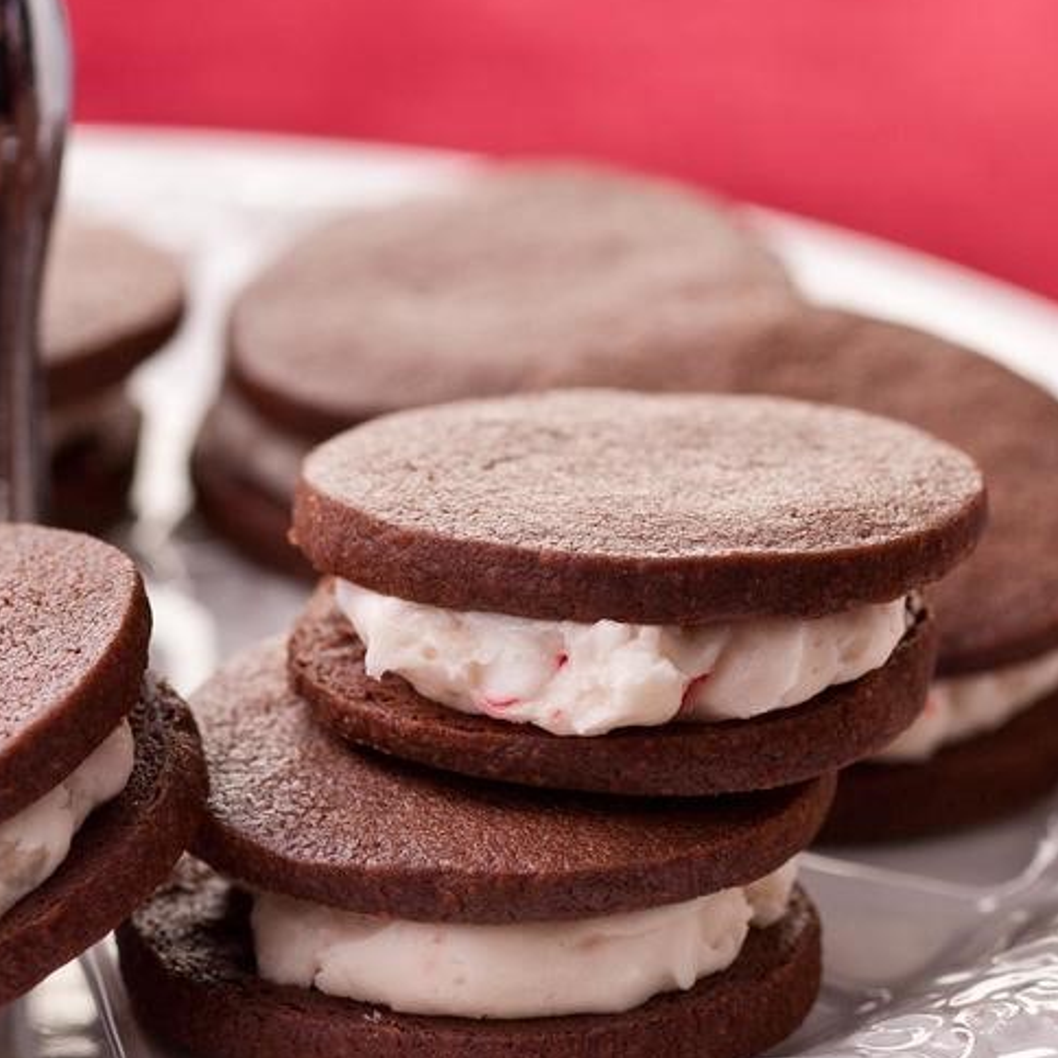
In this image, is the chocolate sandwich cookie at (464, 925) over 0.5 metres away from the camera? No.
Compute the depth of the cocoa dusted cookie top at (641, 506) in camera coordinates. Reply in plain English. I'd say 0.342 metres.
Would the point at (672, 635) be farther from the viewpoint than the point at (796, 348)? No.
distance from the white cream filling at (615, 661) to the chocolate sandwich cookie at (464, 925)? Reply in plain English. My estimate is 0.023 metres.
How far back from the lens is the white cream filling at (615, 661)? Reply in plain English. I'd estimate 0.337 metres.
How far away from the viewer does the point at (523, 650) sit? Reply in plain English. About 0.341 metres.
